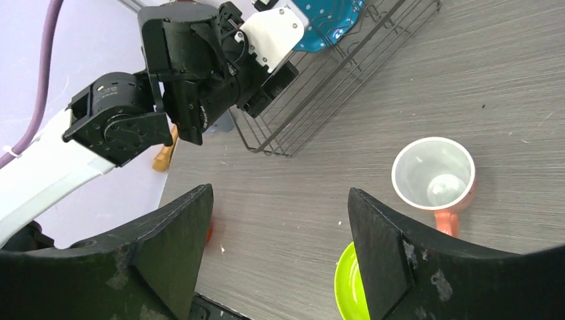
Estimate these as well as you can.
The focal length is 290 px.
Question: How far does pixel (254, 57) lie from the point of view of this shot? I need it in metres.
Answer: 0.338 m

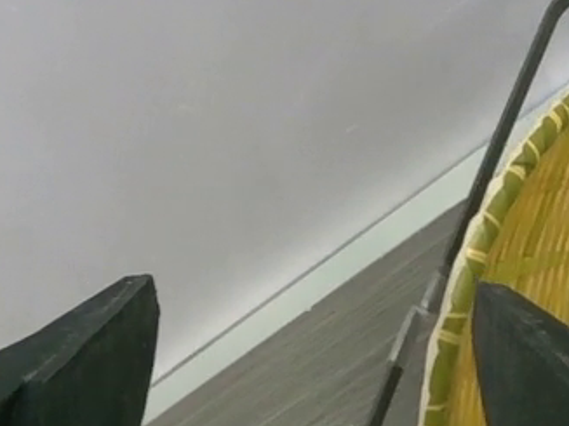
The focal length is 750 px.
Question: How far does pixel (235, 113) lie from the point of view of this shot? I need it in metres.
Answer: 0.335 m

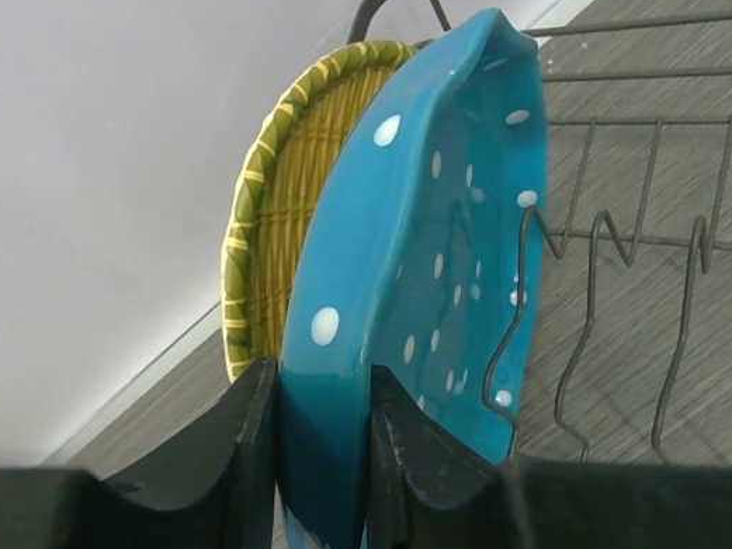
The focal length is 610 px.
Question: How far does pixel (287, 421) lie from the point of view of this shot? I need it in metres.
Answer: 0.117 m

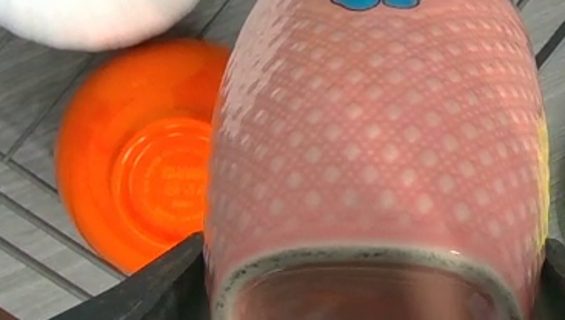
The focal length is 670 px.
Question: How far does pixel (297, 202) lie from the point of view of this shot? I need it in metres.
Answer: 0.103 m

